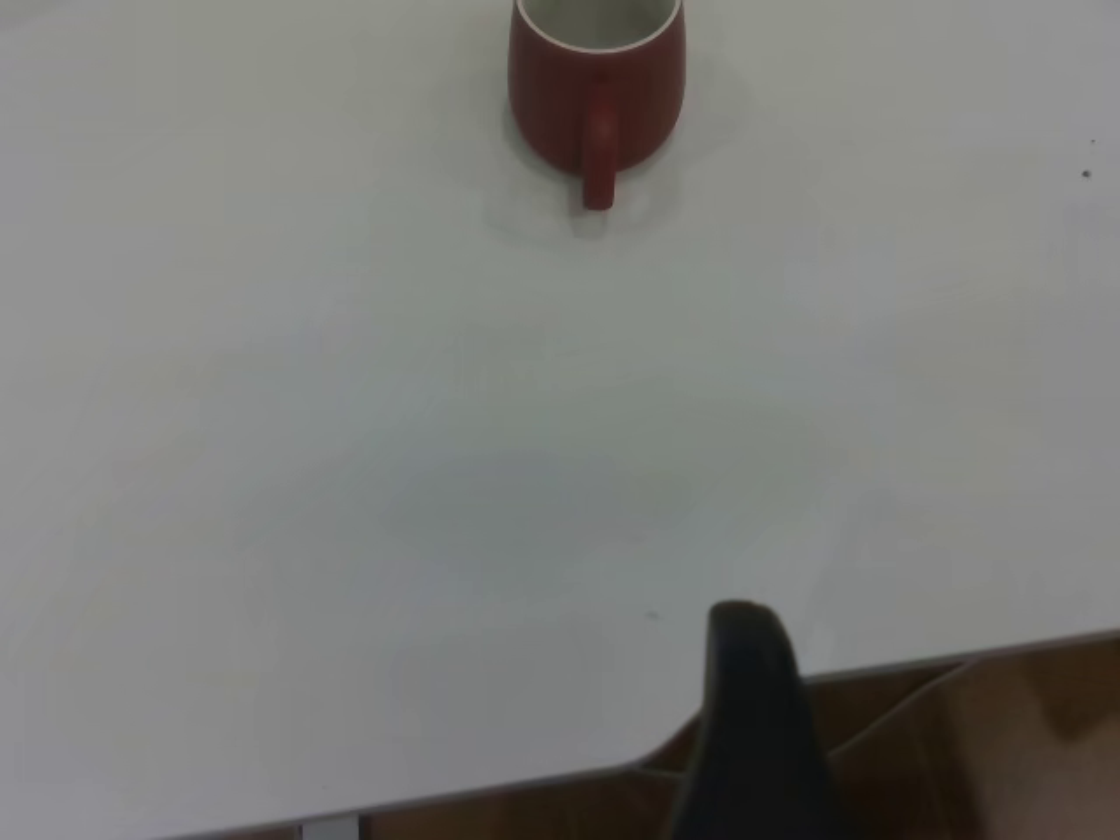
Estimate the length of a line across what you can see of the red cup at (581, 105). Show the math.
Actual span ~ 8.8 cm
Opposite edges: (511, 105), (681, 105)
Span in the image = 681 - 511 = 170 px
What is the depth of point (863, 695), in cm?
124.8
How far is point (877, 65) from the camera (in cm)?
60.4
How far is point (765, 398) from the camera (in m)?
0.516
